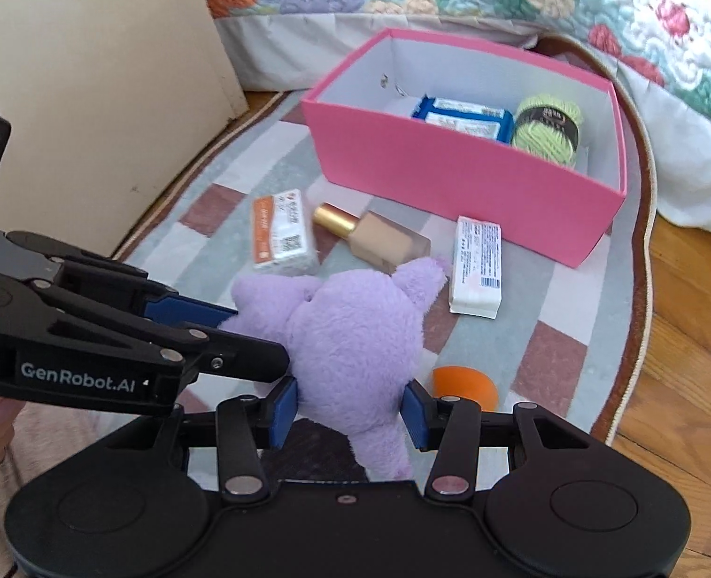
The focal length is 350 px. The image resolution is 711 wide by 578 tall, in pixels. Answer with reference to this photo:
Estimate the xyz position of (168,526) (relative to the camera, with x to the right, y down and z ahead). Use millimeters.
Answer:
(-29, 37, 39)

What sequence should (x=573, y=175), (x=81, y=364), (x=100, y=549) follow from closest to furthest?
(x=100, y=549)
(x=81, y=364)
(x=573, y=175)

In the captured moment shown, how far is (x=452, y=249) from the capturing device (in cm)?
31.0

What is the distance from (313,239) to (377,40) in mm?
265

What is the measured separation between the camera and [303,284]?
15.2 centimetres

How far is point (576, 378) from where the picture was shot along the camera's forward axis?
0.785 feet

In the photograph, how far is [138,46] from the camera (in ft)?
0.895

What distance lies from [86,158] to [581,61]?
59.2cm

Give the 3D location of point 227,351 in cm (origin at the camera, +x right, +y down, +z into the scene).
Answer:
(-4.2, 2.0, 10.8)

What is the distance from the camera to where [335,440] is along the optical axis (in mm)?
243

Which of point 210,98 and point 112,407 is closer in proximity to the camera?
point 112,407

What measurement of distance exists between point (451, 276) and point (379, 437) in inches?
7.72

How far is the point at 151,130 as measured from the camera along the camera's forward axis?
353mm

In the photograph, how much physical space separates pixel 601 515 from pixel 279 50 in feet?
1.892

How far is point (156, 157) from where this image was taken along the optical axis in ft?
1.242

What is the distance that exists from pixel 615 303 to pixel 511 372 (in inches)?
5.34

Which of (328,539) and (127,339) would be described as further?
(127,339)

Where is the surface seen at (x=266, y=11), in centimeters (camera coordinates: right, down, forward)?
(-12.5, -40.9, 37.8)

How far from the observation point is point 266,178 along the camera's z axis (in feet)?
1.269

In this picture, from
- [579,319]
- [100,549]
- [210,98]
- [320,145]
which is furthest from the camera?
[210,98]

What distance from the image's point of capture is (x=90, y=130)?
27.7 centimetres

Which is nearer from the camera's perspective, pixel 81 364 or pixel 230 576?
pixel 230 576

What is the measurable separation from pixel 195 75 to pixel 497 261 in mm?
433
